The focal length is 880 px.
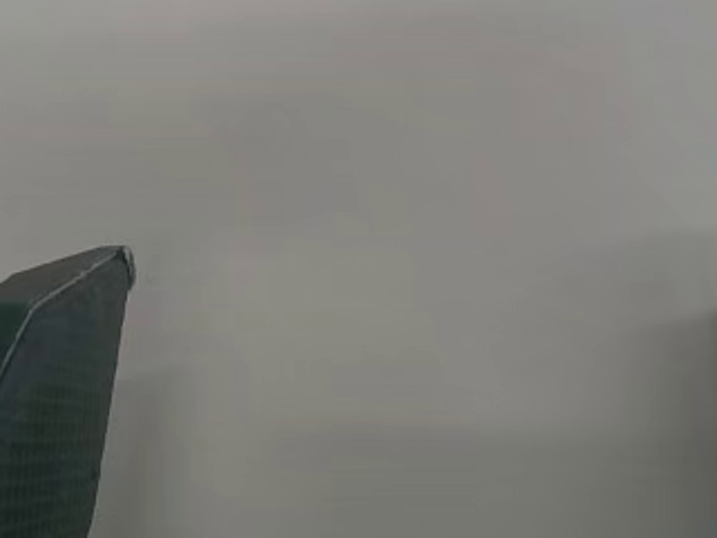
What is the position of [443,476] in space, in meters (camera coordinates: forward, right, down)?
(0.102, 0.009, 0.023)

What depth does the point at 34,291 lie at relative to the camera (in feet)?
0.255

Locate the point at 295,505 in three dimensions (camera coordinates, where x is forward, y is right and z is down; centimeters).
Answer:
(10.2, -0.7, 2.7)

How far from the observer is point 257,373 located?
0.109 metres

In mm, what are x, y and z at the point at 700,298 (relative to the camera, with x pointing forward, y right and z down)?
(106, 40, 3)

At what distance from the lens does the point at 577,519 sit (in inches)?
3.86

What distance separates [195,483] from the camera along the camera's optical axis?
10.4 cm

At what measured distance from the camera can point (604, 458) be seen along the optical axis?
0.100 meters

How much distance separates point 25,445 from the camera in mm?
69

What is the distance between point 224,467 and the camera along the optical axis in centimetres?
10.5

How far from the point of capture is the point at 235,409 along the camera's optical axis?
0.352 ft

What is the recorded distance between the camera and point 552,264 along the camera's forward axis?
110 mm
